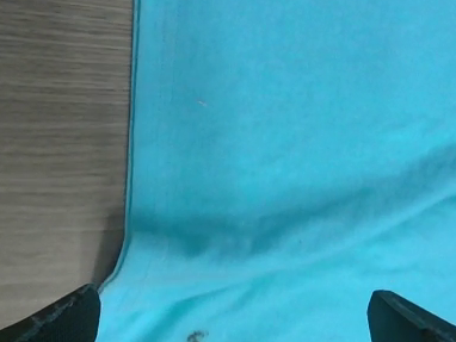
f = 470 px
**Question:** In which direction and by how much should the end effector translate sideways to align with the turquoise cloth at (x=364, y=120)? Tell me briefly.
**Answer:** From here, 7.2 cm right.

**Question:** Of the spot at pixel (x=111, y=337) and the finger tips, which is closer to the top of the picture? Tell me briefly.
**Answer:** The finger tips are nearer the top of the picture than the spot at pixel (x=111, y=337).

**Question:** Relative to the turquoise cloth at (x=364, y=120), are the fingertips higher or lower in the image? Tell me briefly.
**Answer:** The fingertips are lower in the image.

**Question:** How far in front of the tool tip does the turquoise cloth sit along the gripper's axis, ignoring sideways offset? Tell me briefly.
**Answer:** About 14.2 cm along the axis.

